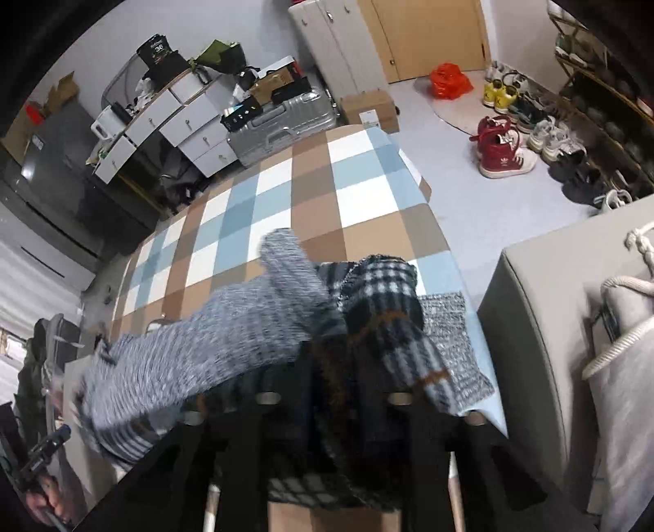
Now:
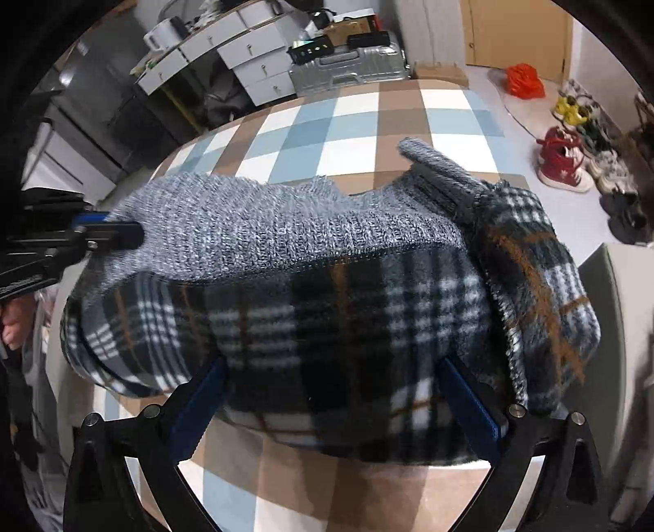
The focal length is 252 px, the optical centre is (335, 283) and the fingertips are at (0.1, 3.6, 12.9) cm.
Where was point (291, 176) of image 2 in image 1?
[230, 264]
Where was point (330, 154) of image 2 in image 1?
[256, 237]
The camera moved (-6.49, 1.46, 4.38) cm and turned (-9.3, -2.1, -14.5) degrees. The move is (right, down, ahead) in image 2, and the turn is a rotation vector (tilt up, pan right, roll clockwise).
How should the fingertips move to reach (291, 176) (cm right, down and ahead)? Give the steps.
In image 1: (230, 264)
Lens distortion: too large to triangulate
Depth ~ 27.8 cm
Right of the camera ~ -5.2 cm
Down from the camera ~ -12.8 cm
Offset = (right, down, depth) - fingertips = (-5.2, -12.8, 27.8) - (0.1, 3.6, 12.9) = (-5.3, -16.4, 14.9) cm
If I closed now, would that point be between the fingertips? no
